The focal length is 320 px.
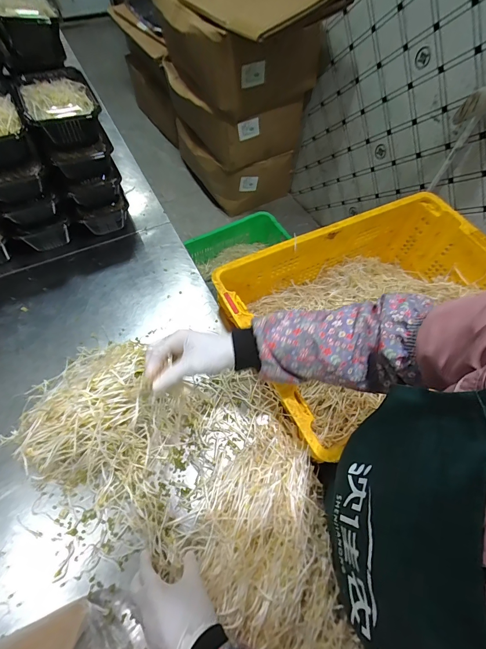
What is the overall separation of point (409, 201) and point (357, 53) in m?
0.889

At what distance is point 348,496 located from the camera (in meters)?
0.342

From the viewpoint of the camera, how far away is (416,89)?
1.151 metres

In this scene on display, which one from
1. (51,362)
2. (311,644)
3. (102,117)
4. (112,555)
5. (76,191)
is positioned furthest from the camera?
(102,117)

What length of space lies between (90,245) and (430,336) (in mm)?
701

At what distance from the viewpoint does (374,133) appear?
134.9 cm

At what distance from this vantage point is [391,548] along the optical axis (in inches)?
10.25

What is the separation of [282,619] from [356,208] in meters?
1.653

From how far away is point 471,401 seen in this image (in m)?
0.238

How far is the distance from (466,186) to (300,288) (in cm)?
85.5

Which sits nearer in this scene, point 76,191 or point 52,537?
point 52,537

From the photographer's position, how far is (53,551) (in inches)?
18.20

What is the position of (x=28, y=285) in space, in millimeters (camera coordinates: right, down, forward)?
(-452, -82, 679)

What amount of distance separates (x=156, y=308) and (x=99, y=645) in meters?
0.495

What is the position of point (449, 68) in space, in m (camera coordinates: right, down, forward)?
(0.698, -0.864, 1.091)

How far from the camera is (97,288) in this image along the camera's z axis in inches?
26.52

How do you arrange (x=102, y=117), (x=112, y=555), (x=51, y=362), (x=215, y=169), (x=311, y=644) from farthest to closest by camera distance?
(x=215, y=169) > (x=102, y=117) > (x=51, y=362) > (x=112, y=555) > (x=311, y=644)

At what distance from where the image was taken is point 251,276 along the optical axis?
0.689 metres

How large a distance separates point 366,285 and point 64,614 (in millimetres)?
810

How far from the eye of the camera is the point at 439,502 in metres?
0.240

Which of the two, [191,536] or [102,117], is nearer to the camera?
[191,536]

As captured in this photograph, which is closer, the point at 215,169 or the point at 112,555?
the point at 112,555

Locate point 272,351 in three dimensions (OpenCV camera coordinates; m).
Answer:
(0.038, 0.034, 0.409)
